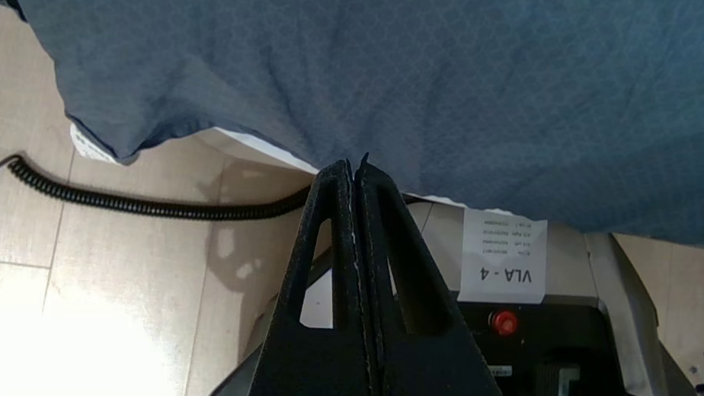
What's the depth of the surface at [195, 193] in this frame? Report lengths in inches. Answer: 27.0 in
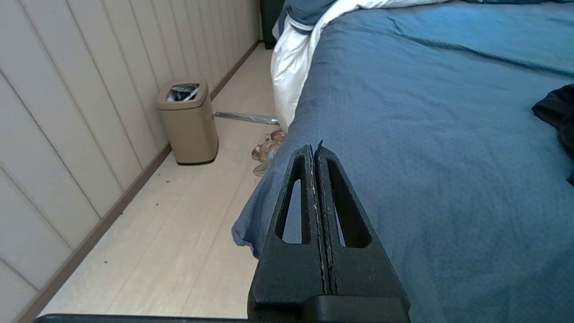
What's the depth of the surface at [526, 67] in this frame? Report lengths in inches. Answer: 19.2 in
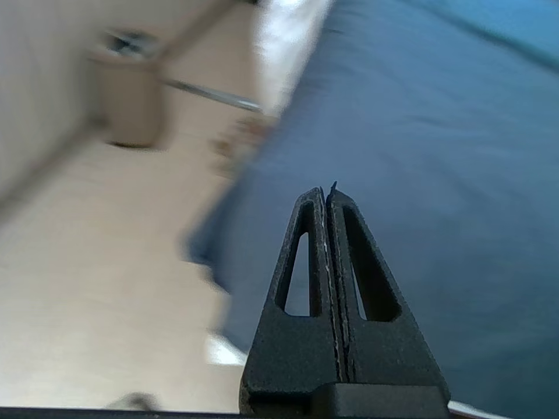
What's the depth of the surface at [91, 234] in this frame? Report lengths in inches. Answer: 31.2 in
